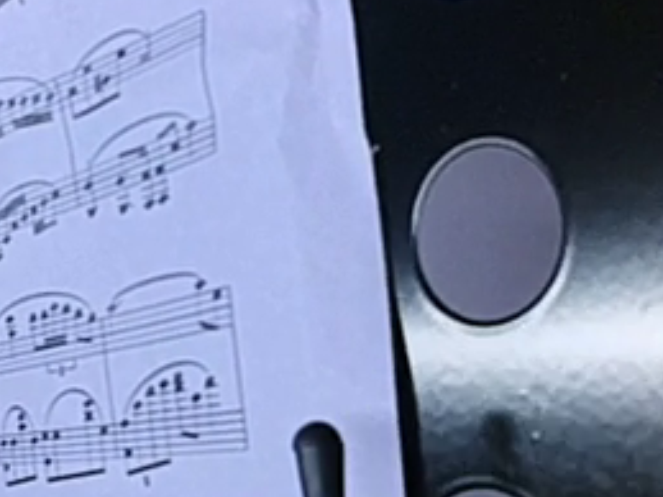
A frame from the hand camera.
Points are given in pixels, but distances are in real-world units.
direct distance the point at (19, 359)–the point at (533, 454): 0.102m
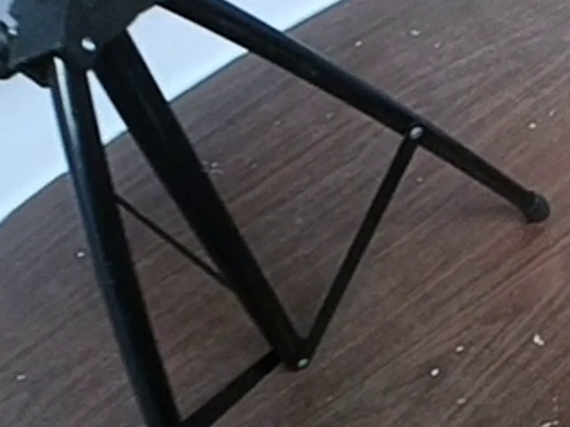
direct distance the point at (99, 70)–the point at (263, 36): 0.063m
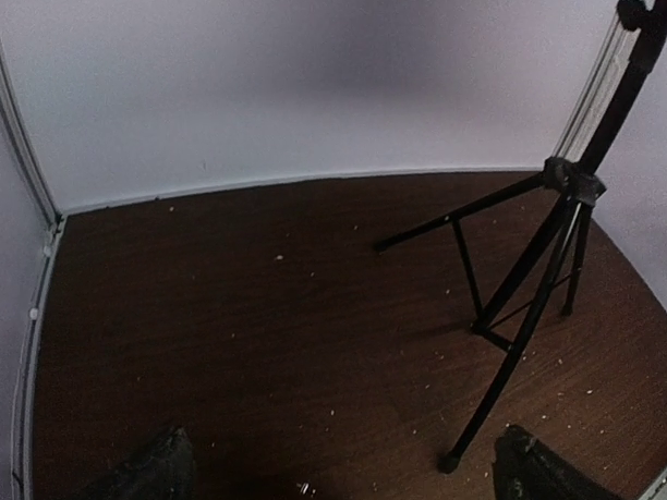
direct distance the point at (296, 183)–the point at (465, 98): 0.378m
